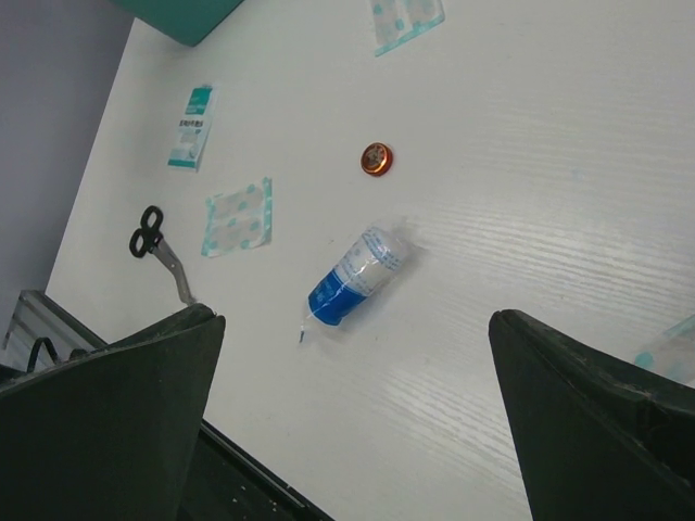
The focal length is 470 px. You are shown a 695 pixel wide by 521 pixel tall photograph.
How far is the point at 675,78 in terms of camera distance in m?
0.26

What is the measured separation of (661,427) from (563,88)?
289 mm

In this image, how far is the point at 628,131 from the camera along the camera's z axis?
0.27 m

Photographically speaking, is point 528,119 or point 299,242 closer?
point 528,119

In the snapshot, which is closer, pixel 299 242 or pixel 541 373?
pixel 541 373

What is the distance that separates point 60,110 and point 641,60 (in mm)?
699

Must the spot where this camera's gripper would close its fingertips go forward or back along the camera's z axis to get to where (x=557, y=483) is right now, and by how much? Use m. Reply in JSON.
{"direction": "back", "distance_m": 0.050}

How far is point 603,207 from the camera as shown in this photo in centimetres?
27.5

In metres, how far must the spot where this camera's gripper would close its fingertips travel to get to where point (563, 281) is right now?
0.18

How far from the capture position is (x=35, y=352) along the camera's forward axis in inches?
24.75

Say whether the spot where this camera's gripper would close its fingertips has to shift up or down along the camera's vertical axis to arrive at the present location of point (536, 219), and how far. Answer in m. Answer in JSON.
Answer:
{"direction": "up", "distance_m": 0.044}

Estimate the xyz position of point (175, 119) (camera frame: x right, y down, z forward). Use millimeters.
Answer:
(-200, -164, 549)

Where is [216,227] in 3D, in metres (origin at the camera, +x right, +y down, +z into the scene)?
(-0.130, -0.033, 0.473)

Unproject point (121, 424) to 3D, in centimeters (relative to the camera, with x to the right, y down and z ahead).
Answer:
(-4.3, 3.1, 9.0)

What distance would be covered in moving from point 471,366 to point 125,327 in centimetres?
40.8

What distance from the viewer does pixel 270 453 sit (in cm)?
38.8

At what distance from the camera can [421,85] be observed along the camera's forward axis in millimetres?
362

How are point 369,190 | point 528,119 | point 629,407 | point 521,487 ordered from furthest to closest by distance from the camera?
point 369,190
point 528,119
point 521,487
point 629,407

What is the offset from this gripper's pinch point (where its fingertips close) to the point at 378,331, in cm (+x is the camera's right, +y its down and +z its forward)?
(2.1, 3.5, 19.9)

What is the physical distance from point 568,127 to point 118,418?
0.30 metres

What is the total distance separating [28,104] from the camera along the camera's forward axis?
24.76 inches

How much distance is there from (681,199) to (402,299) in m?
0.18

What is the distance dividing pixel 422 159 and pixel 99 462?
0.31 m

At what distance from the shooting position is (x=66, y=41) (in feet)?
2.10

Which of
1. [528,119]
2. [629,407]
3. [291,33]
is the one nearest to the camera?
[629,407]

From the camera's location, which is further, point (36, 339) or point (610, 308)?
point (36, 339)

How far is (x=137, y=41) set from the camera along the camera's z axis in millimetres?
633
